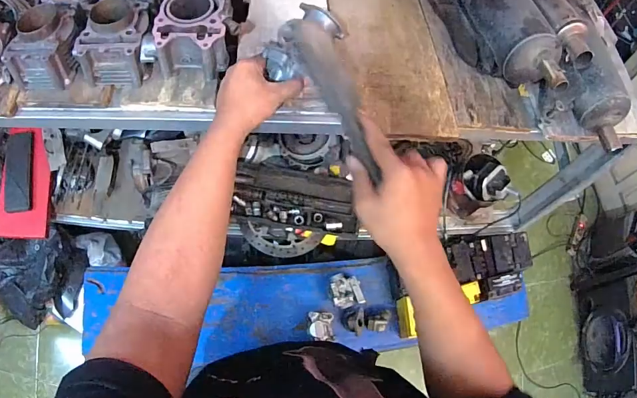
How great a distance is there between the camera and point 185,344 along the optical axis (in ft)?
1.191

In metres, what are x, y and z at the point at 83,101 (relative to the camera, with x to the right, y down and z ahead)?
(-0.333, -0.132, 0.507)

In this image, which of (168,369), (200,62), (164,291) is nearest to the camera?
(168,369)

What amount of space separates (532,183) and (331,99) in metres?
1.575

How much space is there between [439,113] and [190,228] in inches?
15.39

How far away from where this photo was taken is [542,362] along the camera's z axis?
4.749ft

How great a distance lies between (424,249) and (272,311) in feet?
2.301

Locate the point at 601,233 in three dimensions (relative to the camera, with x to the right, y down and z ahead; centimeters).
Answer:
(133.7, 20.7, 160.1)

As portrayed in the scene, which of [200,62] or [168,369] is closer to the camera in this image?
[168,369]

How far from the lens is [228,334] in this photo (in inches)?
38.82

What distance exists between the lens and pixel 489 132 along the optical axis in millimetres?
590

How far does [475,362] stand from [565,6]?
55.5 centimetres

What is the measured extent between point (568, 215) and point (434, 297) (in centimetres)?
167.2

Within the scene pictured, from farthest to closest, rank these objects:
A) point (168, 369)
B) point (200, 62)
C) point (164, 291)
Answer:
1. point (200, 62)
2. point (164, 291)
3. point (168, 369)

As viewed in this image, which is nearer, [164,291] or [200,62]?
[164,291]

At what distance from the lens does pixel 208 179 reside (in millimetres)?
429

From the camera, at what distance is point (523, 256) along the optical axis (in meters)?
1.039

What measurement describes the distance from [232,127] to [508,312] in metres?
0.985

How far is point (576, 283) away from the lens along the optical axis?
1526 millimetres

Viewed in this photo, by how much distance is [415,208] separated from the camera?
1.320 ft

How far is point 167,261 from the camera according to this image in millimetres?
382

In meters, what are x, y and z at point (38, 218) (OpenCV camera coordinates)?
(-0.747, 0.075, 0.925)
